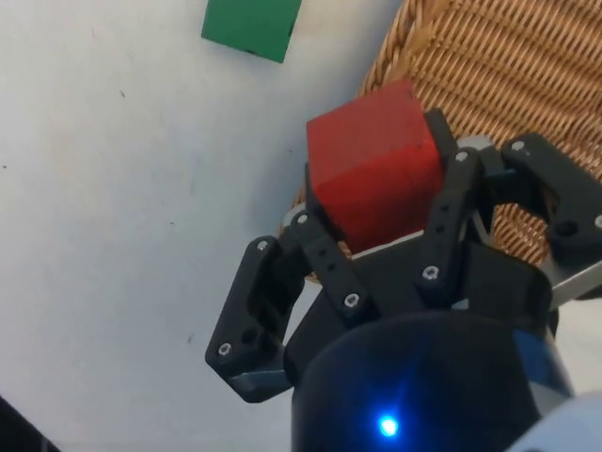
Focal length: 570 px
From this vantage point, how far off is the point at <507, 88>, in centimeters? Number only.
38.6
Locate a green block with one point.
<248, 25>
basket visible?
yes
Please determine how far apart the point at <99, 248> and the point at <173, 235> are. Answer in centimeters. Number only.
6.4
